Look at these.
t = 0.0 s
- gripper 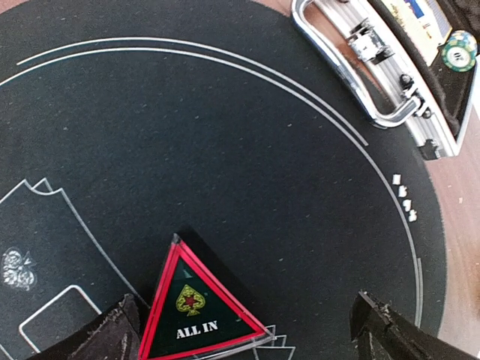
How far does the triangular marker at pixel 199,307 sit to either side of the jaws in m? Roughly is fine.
It's 0.02 m to the left.
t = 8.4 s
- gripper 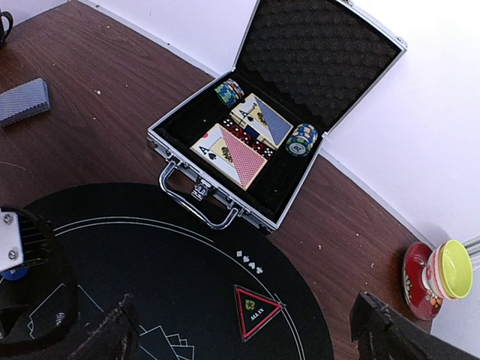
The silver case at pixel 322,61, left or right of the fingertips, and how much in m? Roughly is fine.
About 0.11 m to the right.
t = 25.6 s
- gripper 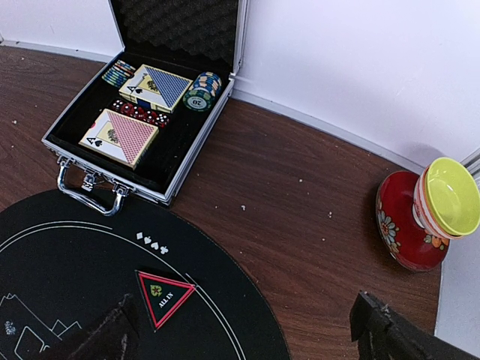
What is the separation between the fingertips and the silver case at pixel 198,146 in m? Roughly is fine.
It measures 0.24 m.
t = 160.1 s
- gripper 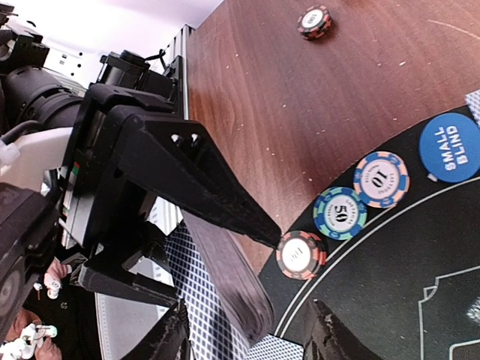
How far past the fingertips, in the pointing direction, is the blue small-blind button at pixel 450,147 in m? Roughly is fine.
The blue small-blind button at pixel 450,147 is 0.07 m ahead.
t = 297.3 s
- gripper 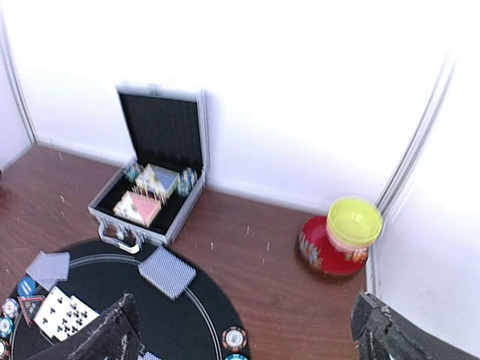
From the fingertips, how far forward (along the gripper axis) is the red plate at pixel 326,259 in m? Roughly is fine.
0.32 m more.
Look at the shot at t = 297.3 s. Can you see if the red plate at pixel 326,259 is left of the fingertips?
No
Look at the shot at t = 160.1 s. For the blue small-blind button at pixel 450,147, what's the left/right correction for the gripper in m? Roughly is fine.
Maybe 0.14 m to the right.
